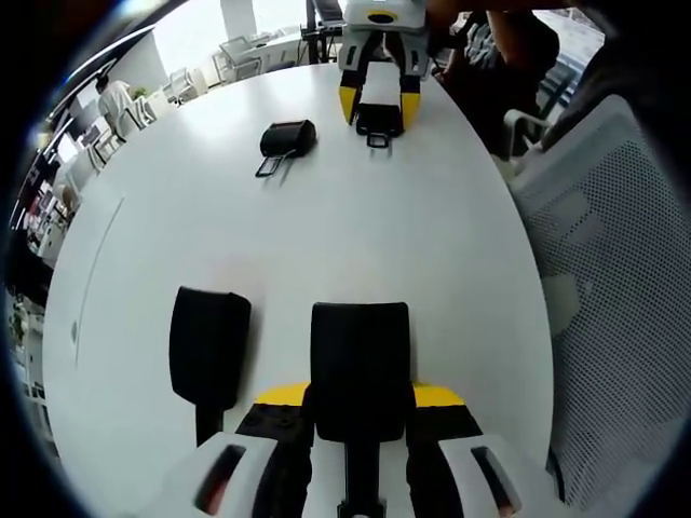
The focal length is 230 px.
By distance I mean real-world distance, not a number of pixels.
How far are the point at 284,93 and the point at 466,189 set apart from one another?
1.137ft

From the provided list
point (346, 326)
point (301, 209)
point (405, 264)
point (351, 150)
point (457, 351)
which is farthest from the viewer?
point (351, 150)

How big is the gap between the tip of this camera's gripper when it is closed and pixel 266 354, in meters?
0.063

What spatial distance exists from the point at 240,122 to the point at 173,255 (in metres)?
0.230

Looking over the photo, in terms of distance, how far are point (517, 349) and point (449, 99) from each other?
0.370m

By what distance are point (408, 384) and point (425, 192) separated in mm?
151

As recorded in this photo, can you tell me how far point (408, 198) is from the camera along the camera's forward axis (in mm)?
177

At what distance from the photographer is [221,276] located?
153 millimetres

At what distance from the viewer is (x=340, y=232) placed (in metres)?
0.165

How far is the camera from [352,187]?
18.3 centimetres

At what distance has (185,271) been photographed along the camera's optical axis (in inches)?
6.17

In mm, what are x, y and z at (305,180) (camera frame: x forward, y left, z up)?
(189, 46, 84)

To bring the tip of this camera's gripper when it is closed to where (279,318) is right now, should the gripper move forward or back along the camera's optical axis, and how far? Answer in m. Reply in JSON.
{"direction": "forward", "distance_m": 0.025}

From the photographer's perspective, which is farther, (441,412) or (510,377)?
(510,377)

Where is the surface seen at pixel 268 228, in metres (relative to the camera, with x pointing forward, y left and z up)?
(0.169, 0.070, 0.037)

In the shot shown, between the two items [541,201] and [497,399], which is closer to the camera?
[497,399]

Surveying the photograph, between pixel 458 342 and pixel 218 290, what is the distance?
171 millimetres

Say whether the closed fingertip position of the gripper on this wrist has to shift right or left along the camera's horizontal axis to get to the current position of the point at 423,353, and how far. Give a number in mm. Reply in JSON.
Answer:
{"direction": "right", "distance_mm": 37}

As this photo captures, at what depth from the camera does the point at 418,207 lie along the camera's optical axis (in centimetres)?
17.3

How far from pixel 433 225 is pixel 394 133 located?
12.4cm

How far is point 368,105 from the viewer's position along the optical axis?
0.204 meters

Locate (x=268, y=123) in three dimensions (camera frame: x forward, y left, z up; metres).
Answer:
(0.242, 0.119, 0.204)

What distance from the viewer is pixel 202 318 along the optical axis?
11.1 cm

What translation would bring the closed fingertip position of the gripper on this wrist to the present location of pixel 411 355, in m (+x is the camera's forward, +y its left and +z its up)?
(0.014, -0.030, 0.010)

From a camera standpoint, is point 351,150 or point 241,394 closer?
point 241,394

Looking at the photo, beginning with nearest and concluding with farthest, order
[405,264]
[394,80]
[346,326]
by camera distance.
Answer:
1. [346,326]
2. [405,264]
3. [394,80]

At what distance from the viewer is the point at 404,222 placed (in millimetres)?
167
